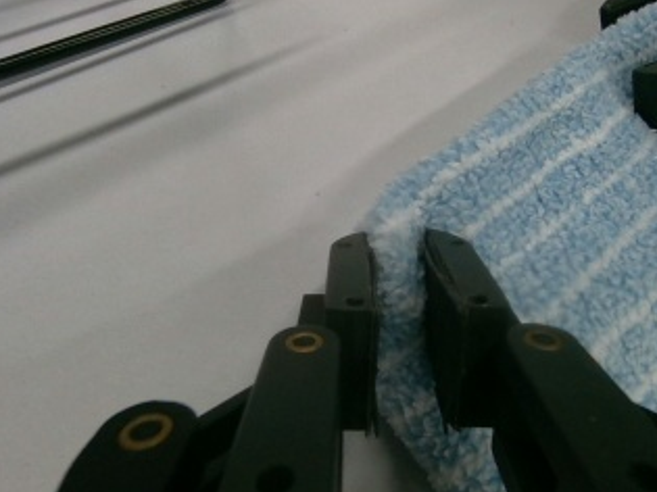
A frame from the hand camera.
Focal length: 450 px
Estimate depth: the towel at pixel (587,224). The camera is 9.7 cm from the towel at pixel (587,224).
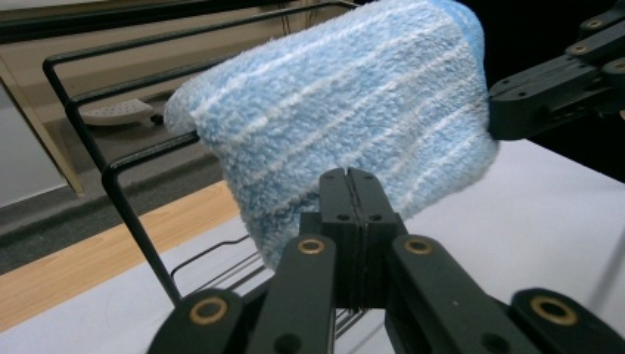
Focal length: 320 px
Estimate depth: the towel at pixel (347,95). The camera is 11.2 cm from the towel at pixel (347,95).
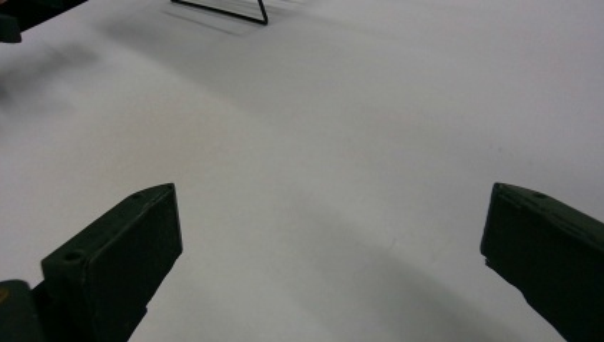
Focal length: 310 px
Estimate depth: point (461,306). The camera is 12.5 cm from point (461,306).
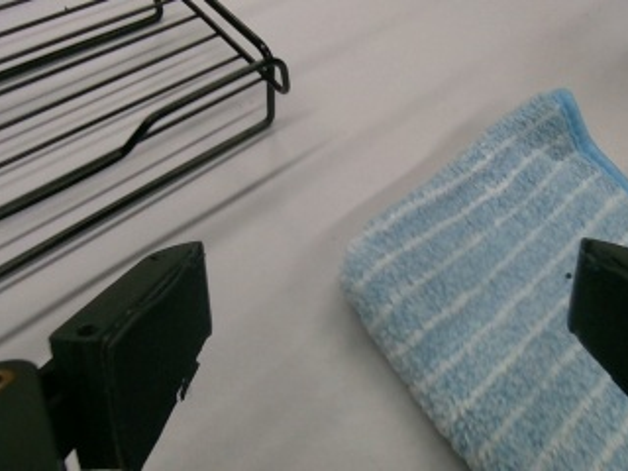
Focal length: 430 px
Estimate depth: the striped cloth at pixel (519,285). The camera is 16.2 cm from the striped cloth at pixel (519,285).
